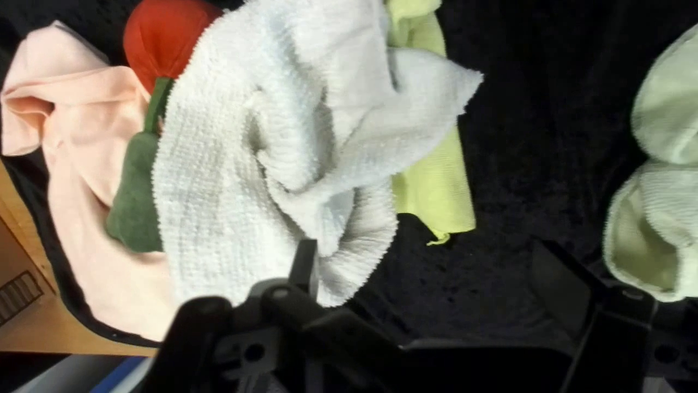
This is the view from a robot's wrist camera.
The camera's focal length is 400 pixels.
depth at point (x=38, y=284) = 50.3 centimetres
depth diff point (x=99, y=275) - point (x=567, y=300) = 16.3 centimetres
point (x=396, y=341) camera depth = 40.8 centimetres
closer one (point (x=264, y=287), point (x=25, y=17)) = Point (x=264, y=287)
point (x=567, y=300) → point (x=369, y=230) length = 13.2 centimetres
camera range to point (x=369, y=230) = 25.1 centimetres
